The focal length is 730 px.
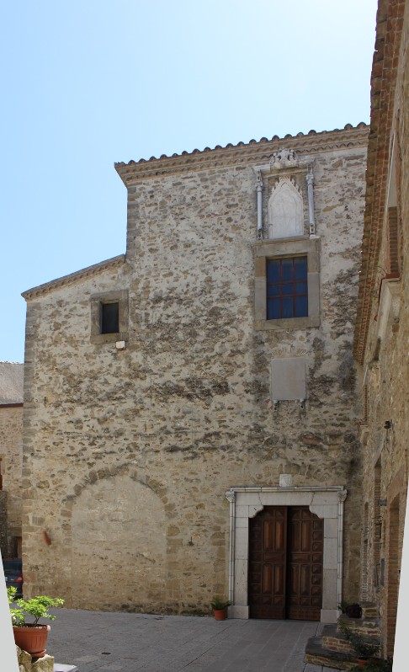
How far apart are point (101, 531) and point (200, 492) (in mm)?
2115

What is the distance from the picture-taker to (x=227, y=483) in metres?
12.8

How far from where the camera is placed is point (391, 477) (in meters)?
6.34

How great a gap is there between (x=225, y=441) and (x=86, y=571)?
11.8 ft

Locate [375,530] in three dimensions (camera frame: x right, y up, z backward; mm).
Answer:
(1969, -2240, -8414)

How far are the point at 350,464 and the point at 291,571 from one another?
2.06 metres

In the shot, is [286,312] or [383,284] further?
[286,312]

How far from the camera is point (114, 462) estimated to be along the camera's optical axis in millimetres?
13633

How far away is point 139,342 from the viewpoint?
45.5ft

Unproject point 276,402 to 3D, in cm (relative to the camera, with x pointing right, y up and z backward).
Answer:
(125, -117, -1276)

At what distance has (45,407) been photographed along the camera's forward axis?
14430mm

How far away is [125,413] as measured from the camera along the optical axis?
1372cm

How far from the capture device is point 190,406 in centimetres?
1327

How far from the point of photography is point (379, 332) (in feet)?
24.4

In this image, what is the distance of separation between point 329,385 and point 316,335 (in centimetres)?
90

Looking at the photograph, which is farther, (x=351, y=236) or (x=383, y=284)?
(x=351, y=236)

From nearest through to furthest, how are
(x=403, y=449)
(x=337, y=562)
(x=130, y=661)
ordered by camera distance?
(x=403, y=449) < (x=130, y=661) < (x=337, y=562)

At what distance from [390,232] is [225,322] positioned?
25.4ft

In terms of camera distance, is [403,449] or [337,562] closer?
[403,449]

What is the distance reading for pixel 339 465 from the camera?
12.3 meters

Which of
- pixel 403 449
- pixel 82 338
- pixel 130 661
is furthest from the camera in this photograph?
pixel 82 338

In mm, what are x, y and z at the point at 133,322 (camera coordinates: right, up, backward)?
(-1362, 266, -14016)

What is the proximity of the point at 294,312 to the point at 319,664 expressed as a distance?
6202 mm
